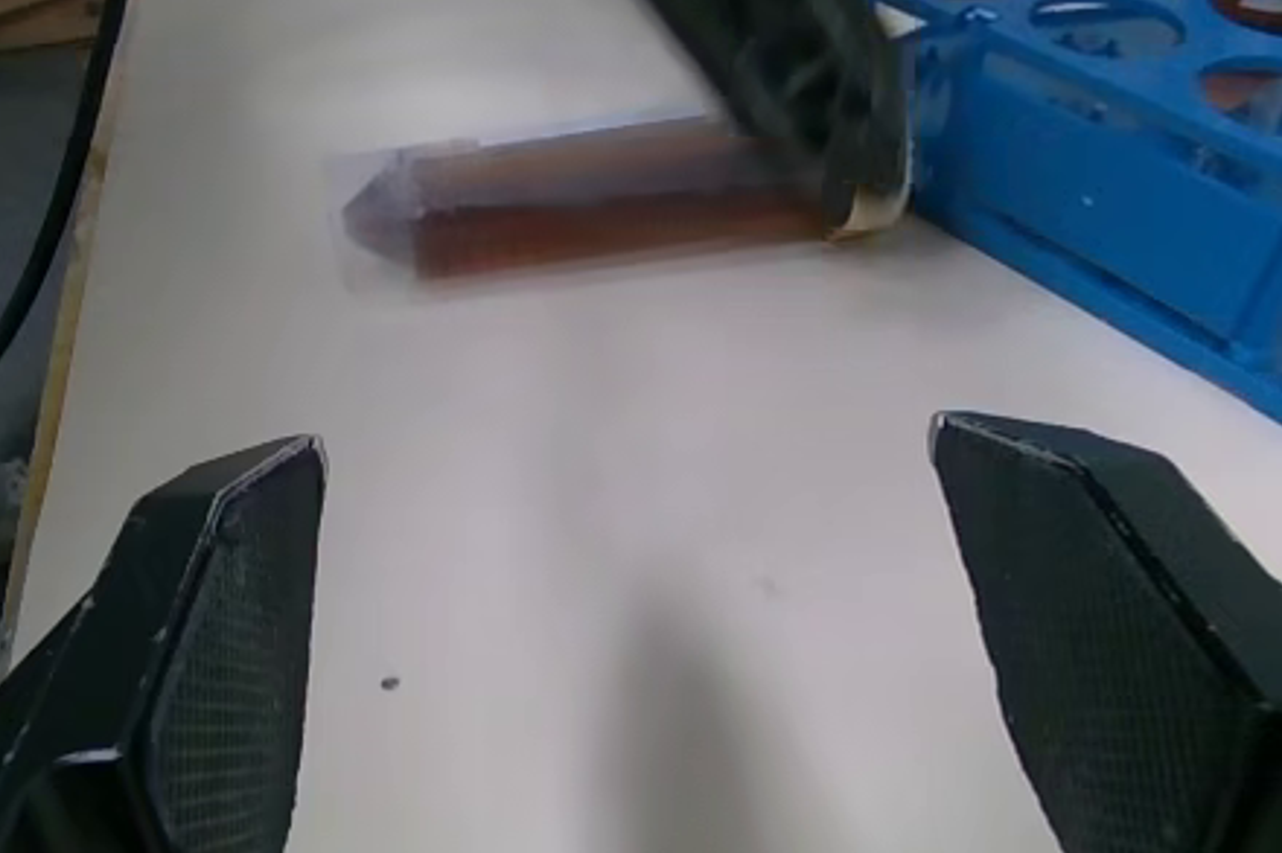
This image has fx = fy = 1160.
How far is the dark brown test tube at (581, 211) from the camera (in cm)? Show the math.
Actual size ≈ 2.5 cm
Edges: (573, 135), (587, 268)
Size in the image = √((587 − 573)² + (268 − 135)²) = 134 px
Distance = focal length × actual size / size in the image = 1160 × 2.5 / 134 = 21.6 cm
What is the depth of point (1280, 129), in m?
0.190
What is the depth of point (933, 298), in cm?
21.8
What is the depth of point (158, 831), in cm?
6.3
